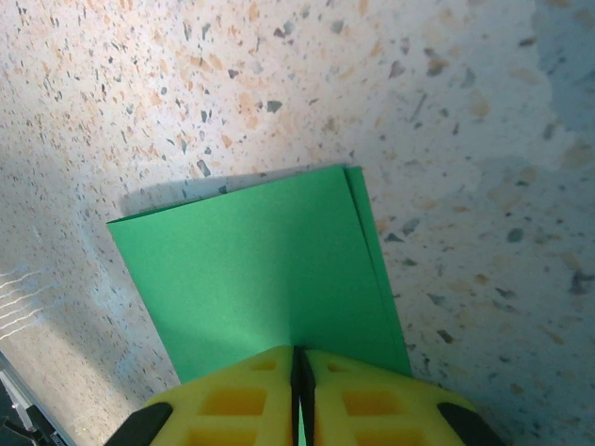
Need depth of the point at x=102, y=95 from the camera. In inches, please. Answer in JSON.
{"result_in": 4.2}
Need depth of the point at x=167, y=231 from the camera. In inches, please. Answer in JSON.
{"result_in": 4.2}
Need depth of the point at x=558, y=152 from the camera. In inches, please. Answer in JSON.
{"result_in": 1.8}
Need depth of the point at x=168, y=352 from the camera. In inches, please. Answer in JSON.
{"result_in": 5.4}
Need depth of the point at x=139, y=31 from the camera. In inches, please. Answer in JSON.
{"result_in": 3.4}
